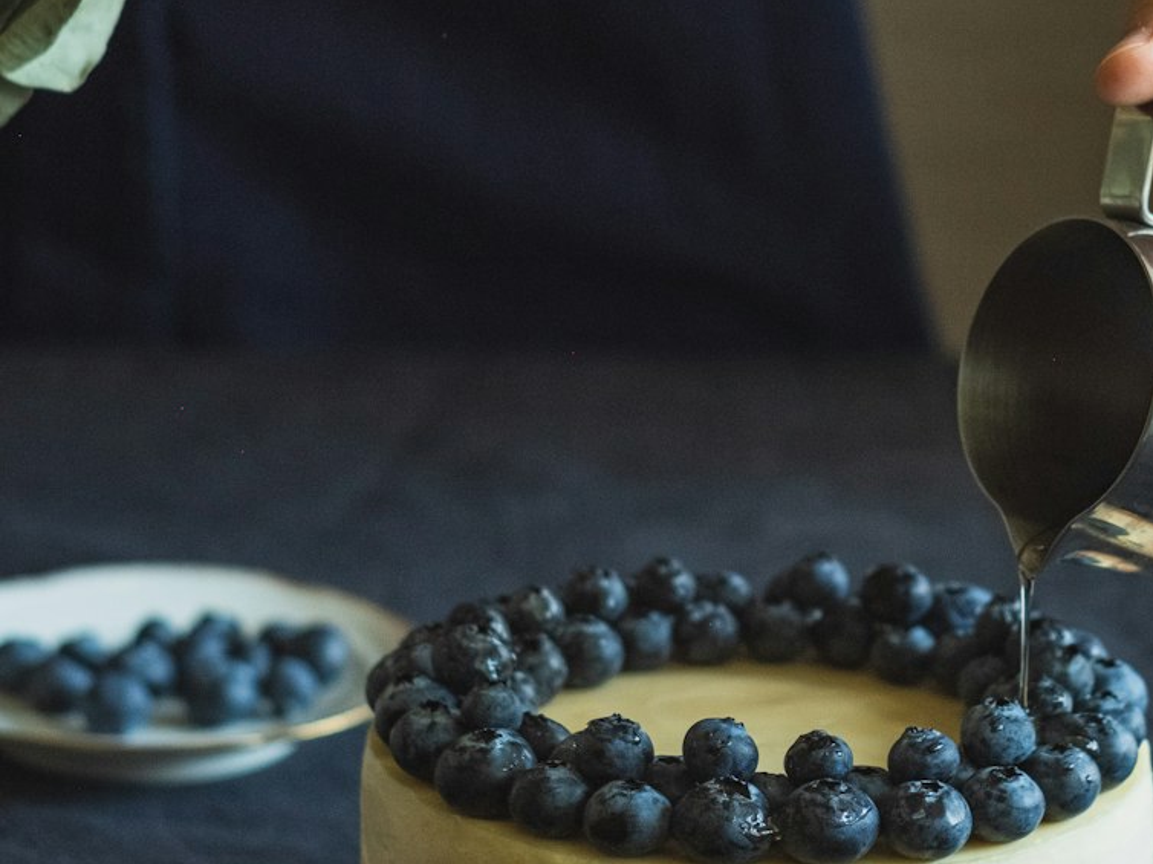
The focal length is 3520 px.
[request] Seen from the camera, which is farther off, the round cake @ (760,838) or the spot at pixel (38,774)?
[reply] The spot at pixel (38,774), I'd say.
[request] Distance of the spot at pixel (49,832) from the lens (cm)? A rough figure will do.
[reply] Roughly 83 centimeters from the viewpoint.
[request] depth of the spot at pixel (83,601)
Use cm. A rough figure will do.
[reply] Close to 92 centimeters.
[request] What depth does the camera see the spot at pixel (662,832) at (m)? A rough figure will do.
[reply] That's 0.68 meters.
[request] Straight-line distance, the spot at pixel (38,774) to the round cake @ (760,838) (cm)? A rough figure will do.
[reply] It comes to 26 centimeters.
